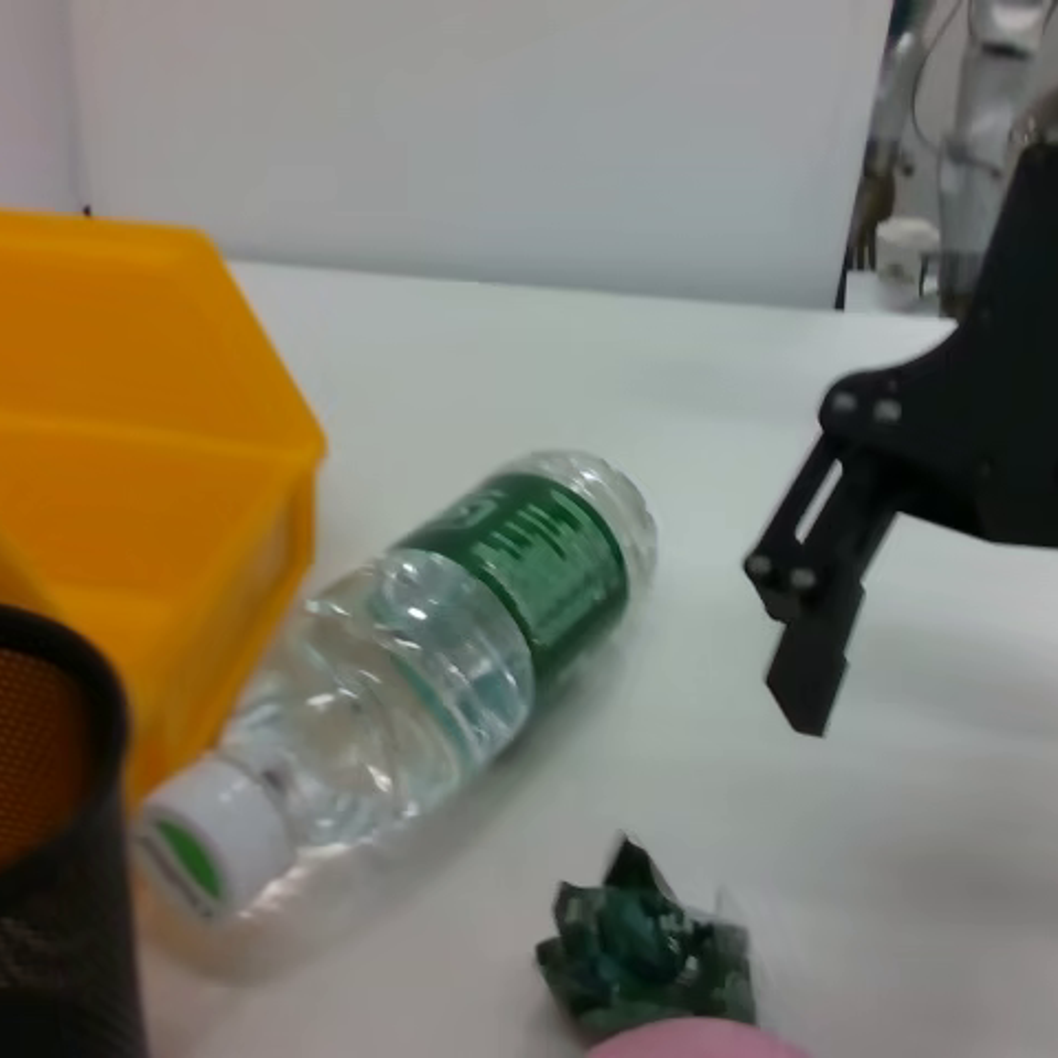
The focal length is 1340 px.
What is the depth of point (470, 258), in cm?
70.5
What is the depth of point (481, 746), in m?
0.330
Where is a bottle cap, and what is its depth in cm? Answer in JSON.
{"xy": [210, 843], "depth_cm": 27.6}
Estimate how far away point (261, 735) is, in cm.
29.9
